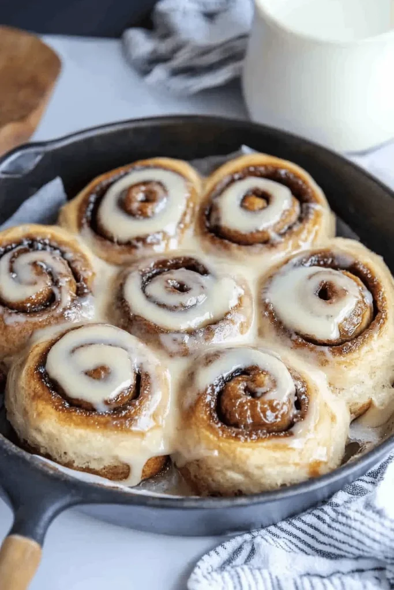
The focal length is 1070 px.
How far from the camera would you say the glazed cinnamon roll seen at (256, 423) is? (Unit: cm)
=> approx. 54 cm
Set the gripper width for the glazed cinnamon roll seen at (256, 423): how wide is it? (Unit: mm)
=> approx. 85 mm
